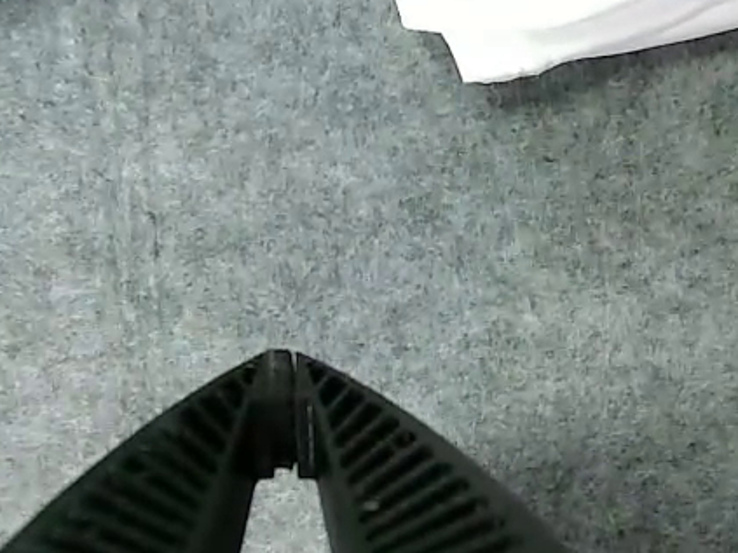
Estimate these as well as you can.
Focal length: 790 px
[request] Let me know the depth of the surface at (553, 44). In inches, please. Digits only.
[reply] 6.7
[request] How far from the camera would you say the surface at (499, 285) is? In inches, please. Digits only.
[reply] 7.8
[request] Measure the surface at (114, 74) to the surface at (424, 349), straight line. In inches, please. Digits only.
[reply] 4.1
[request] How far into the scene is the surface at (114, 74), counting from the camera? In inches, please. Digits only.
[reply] 7.5
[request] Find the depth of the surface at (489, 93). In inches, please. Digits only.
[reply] 7.4
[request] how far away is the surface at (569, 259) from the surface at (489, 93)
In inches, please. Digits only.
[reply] 1.8
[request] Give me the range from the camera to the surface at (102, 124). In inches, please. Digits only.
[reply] 7.7
